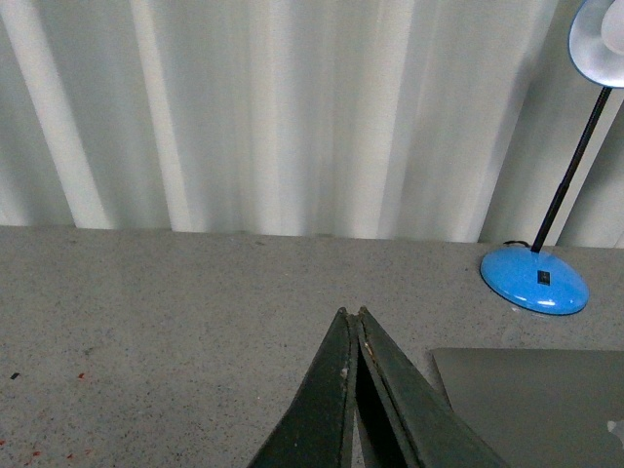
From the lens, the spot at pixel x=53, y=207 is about 0.639 meters away.
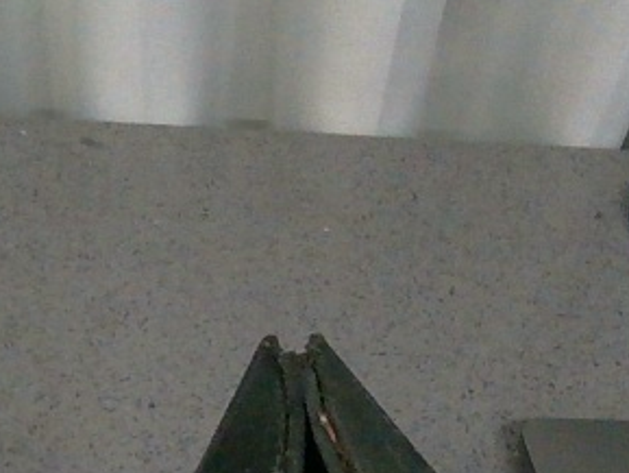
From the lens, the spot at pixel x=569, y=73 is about 0.583 meters away.
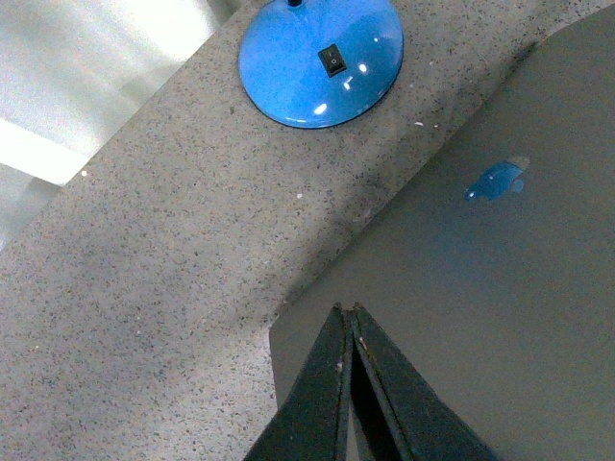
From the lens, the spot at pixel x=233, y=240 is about 0.306 meters away.
